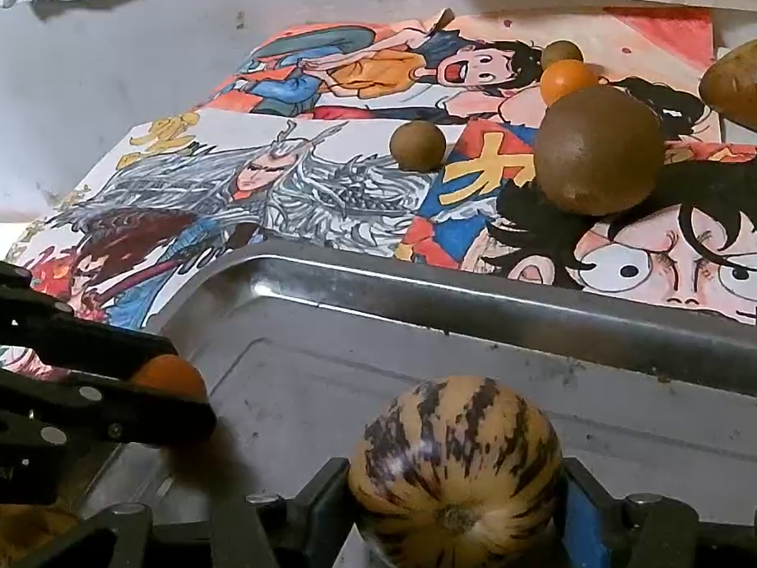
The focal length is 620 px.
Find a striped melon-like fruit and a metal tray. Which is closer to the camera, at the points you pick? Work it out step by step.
Striped melon-like fruit: pixel (454, 478), depth ≈ 12.2 cm
Metal tray: pixel (610, 334), depth ≈ 20.3 cm
Compare the depths: 12.2 < 20.3
Closer: striped melon-like fruit
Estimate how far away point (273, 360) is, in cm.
22.9
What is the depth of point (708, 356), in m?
0.190
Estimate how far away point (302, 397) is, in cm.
21.4
